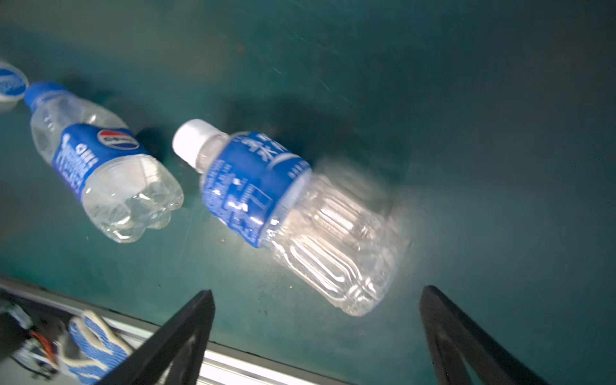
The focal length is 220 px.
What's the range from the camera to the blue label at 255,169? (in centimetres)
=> Approx. 12.5 centimetres.
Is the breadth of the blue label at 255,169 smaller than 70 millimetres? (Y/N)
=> Y.
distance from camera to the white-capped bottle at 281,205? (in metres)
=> Approx. 0.126 metres.
